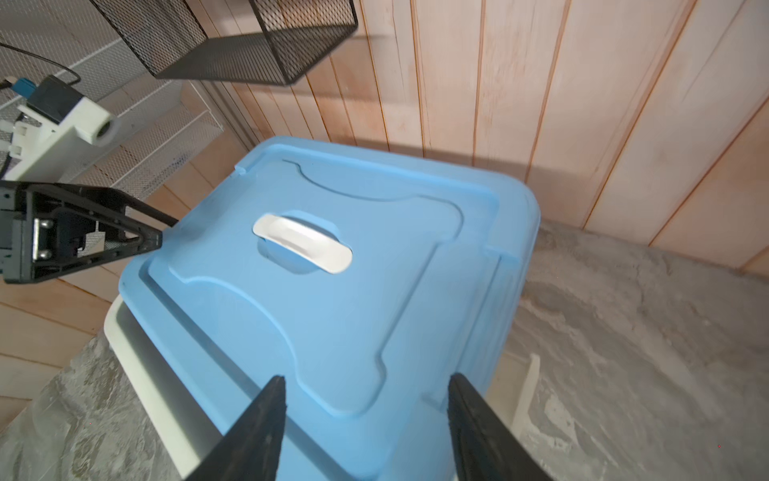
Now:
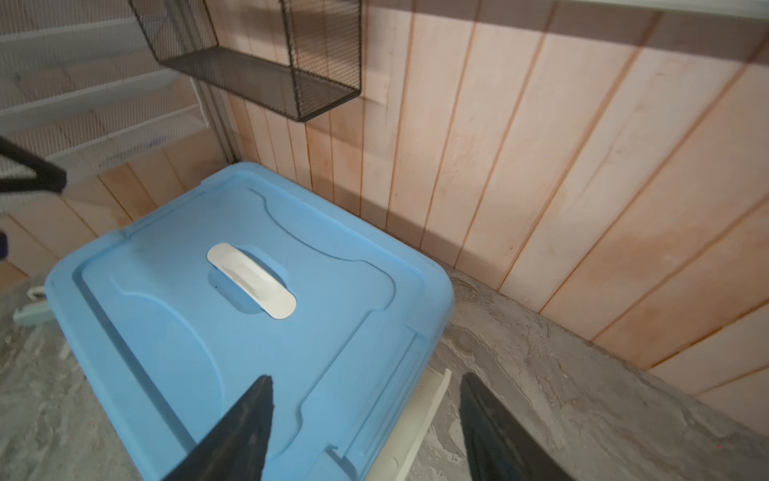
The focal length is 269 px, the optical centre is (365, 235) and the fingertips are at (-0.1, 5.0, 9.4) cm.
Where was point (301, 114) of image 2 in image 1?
[290, 75]
